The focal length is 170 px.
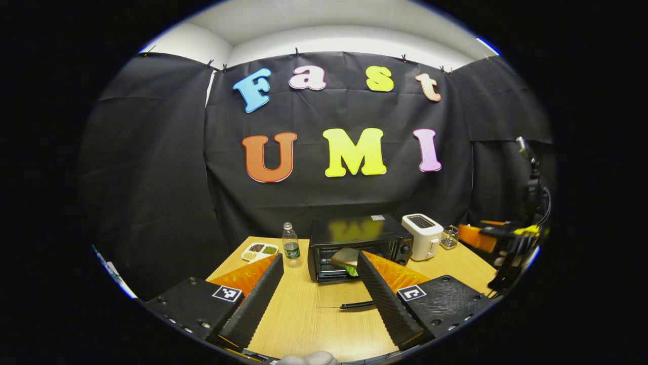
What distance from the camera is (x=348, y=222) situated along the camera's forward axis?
577 mm

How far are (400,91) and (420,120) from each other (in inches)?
9.62

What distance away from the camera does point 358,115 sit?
2.677 feet

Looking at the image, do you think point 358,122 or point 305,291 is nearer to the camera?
point 305,291

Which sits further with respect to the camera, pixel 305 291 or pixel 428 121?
pixel 428 121

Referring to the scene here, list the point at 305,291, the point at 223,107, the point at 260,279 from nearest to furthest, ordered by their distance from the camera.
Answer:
the point at 260,279, the point at 305,291, the point at 223,107

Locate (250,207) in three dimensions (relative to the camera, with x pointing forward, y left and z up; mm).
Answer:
(844, 404, -135)

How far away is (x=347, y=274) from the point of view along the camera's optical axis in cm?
46.5

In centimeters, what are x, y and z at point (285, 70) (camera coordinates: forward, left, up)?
(75.3, 23.5, 83.4)

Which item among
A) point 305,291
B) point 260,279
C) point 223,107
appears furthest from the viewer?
point 223,107

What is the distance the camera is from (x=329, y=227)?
0.537 meters

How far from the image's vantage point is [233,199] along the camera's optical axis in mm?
841

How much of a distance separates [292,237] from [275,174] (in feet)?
1.424

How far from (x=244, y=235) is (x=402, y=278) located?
3.272 feet

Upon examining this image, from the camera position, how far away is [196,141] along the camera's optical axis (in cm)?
68.1

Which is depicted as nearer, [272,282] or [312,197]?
[272,282]

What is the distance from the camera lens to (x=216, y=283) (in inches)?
2.80

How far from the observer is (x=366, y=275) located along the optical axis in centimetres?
11.4

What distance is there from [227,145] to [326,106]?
622 millimetres

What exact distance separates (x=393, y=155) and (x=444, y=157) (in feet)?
1.206

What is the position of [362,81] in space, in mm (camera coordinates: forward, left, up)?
(774, -248, 724)

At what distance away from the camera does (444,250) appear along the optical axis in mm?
518

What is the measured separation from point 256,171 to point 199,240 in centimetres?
57.6
